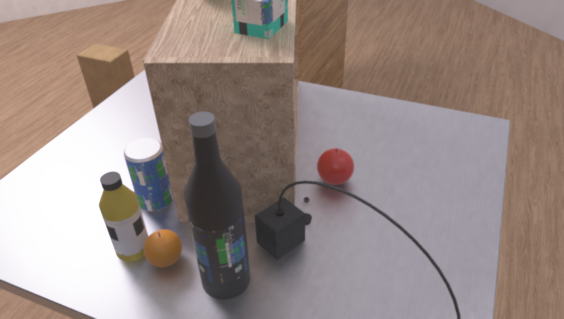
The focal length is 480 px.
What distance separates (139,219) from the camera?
74.8 cm

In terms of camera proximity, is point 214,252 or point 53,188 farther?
point 53,188

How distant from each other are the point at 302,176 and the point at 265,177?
174mm

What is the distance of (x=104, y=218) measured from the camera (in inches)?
28.62

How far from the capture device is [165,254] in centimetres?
73.5

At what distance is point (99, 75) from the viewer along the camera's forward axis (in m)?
2.126

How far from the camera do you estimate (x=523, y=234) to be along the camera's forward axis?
171.7 cm

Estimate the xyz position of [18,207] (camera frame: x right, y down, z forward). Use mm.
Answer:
(-487, 88, 884)

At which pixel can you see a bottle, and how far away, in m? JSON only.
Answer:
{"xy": [216, 215], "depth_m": 0.606}

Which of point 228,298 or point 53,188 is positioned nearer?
point 228,298

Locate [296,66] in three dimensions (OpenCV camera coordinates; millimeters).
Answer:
(35, -229, 1173)

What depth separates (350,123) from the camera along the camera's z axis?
1071 mm

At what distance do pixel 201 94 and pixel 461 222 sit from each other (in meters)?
0.493

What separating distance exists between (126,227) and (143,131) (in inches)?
14.77

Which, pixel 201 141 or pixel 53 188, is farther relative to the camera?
pixel 53 188

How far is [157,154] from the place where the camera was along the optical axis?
0.804 m

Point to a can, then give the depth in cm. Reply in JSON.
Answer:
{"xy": [149, 173], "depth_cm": 80.9}

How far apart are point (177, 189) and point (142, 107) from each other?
0.418m

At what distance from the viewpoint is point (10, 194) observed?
91.2 centimetres
